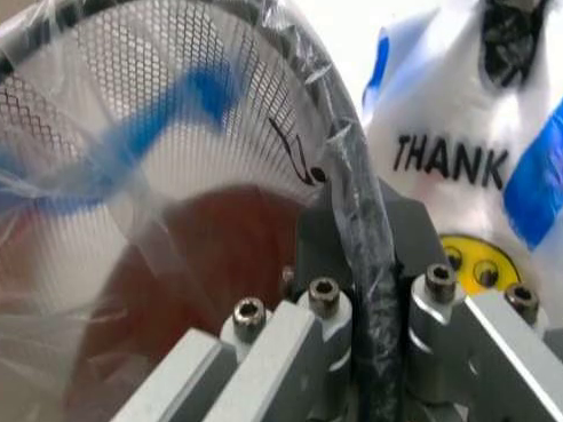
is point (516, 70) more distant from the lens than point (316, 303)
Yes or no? yes
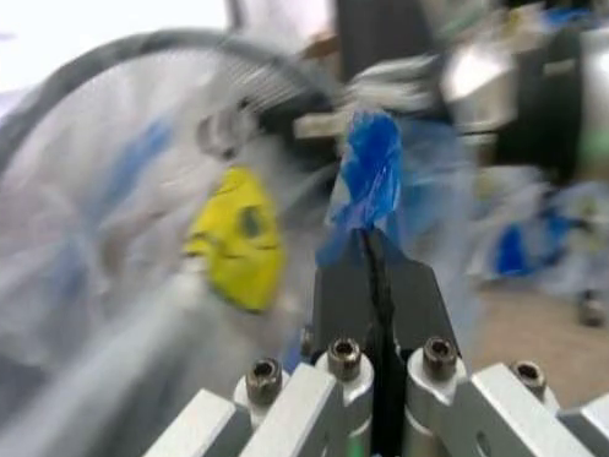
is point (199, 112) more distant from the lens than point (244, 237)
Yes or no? yes
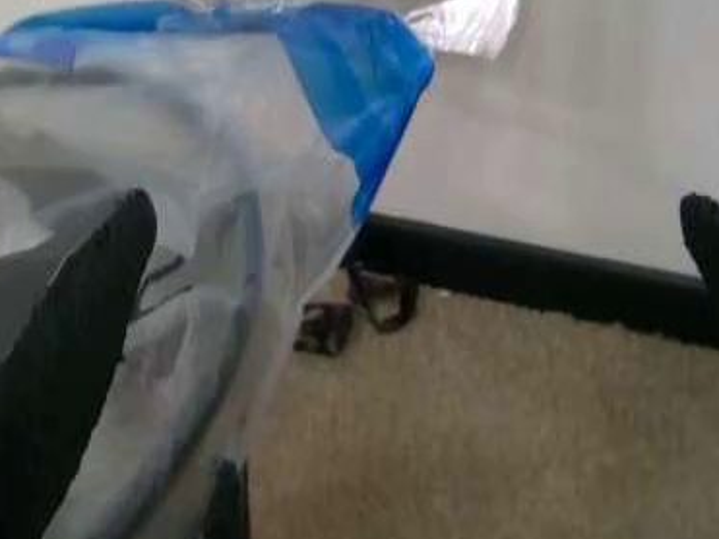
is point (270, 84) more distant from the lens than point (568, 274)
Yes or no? no
